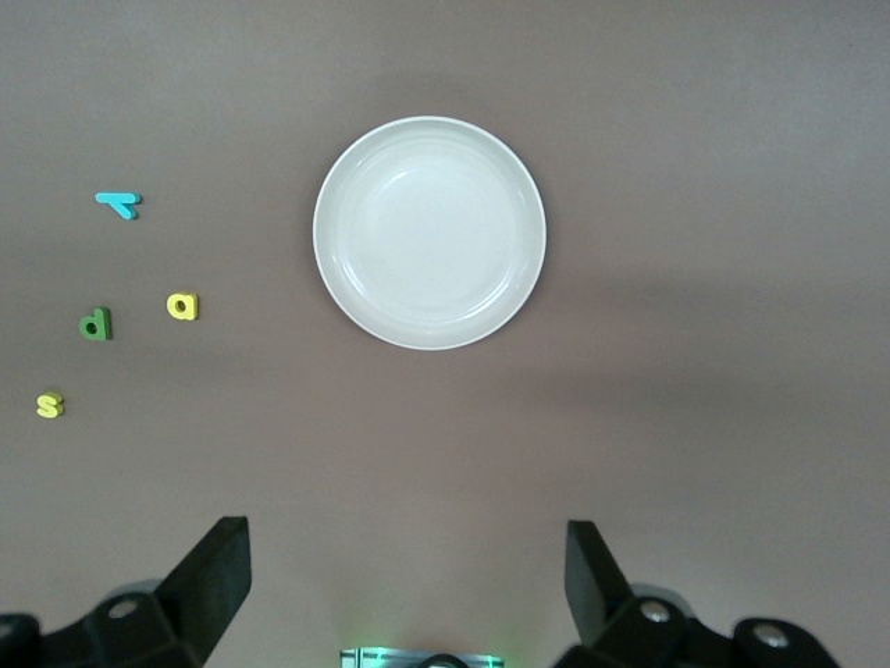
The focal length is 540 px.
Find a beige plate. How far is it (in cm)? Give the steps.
Location: (429, 233)
Opposite edges: (313, 233), (547, 233)
Size in pixels = 547 - 313 = 234 px
Real size: about 19.9 cm
Distance = focal length * real size / size in pixels = 540 * 19.9 / 234 = 45.9 cm
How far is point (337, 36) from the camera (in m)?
0.432
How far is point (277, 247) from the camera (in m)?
0.487
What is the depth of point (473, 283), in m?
0.491
